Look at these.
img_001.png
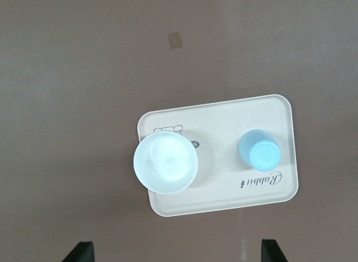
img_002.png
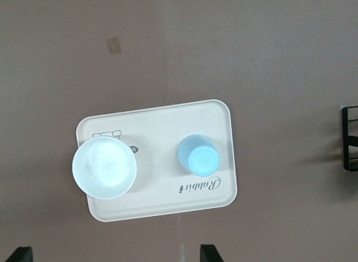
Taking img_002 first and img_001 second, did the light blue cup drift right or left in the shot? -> Right.
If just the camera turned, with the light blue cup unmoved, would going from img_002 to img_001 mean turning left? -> Yes.
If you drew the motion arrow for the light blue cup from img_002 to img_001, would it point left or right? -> Right.
